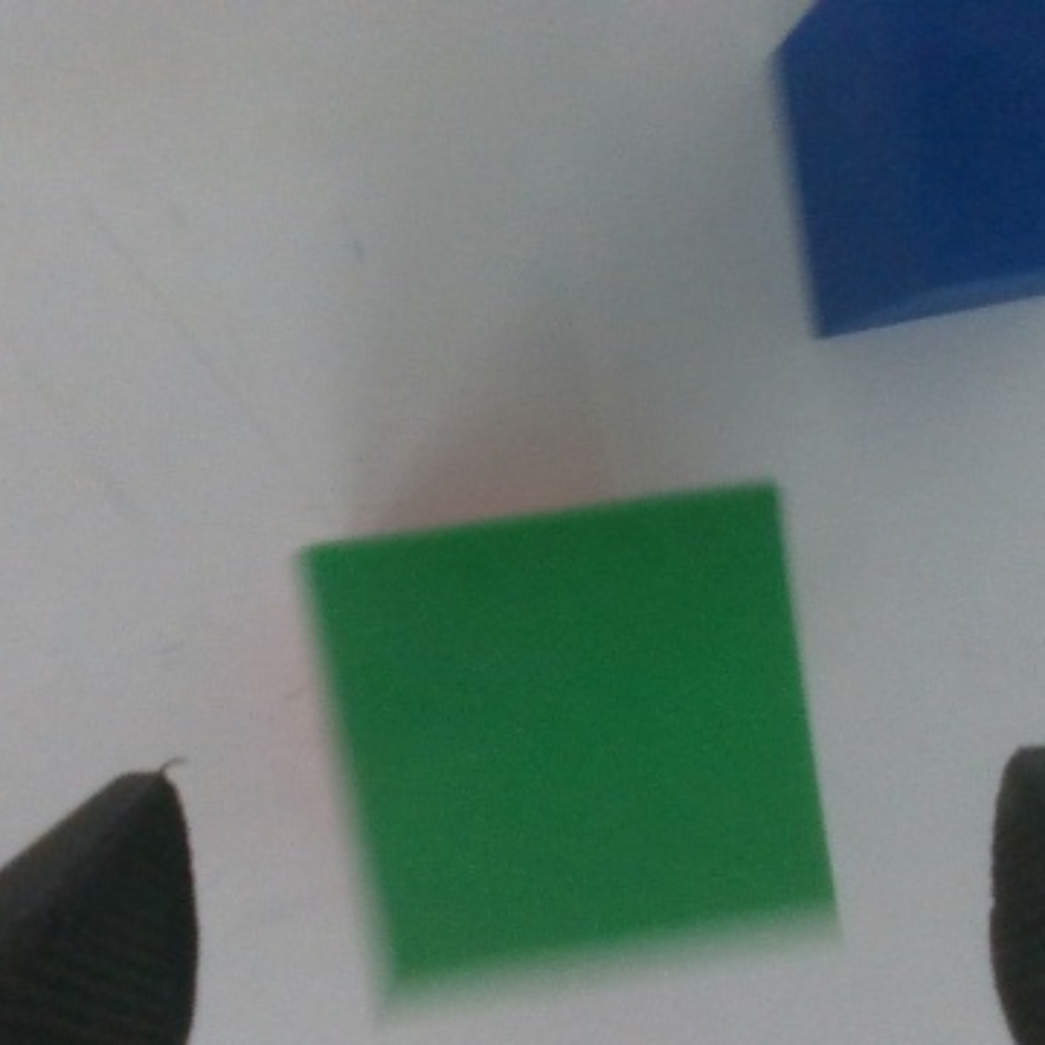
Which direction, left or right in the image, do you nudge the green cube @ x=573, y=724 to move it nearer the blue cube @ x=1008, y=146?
Right
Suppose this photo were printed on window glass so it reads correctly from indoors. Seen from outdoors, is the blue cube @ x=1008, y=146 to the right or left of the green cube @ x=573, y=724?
Left
